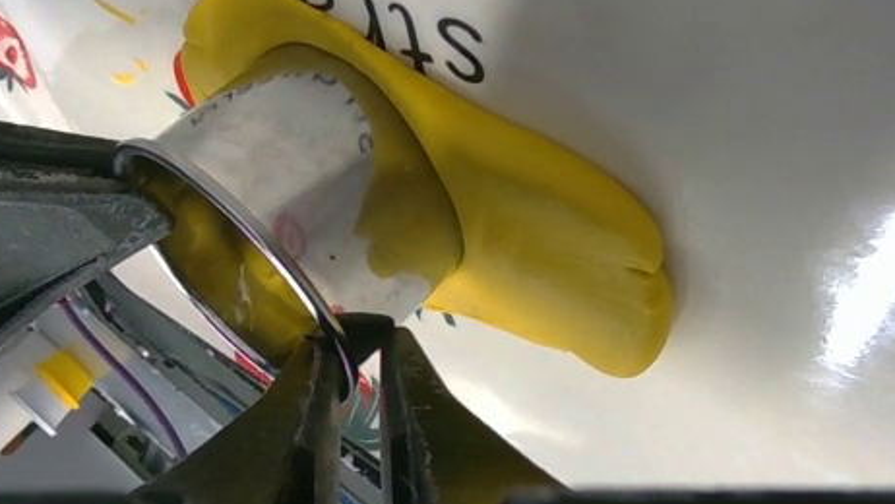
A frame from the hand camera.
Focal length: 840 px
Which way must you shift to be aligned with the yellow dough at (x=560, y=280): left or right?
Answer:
right
